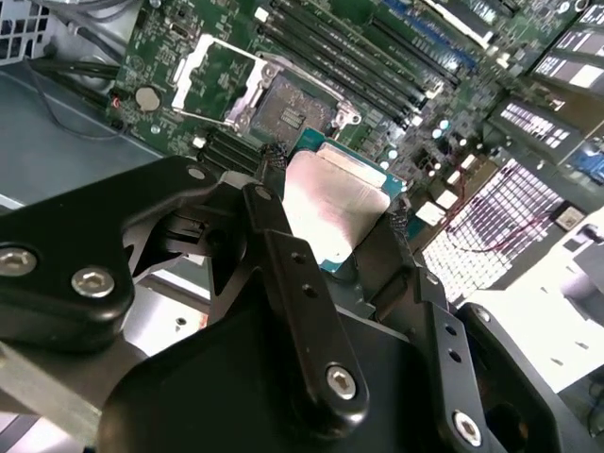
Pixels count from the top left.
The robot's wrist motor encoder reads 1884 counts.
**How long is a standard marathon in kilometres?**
A standard marathon is 42.195 kilometres long.

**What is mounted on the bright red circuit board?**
The circuit board is green, not red, and it carries memory slots and a processor socket.

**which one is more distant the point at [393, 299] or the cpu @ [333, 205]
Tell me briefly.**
Probably the cpu @ [333, 205].

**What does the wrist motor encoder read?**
The wrist motor encoder reads 1884 counts.

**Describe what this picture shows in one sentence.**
A black robotic gripper holds a processor above a computer motherboard inside an open metal case.

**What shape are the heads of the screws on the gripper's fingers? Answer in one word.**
Round

